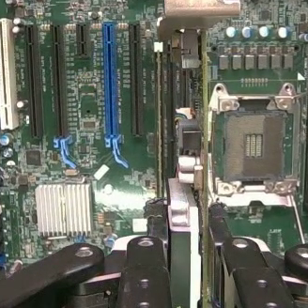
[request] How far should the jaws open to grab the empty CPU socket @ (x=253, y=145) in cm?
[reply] 4.9 cm
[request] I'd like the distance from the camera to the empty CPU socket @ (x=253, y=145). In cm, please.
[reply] 30.5 cm
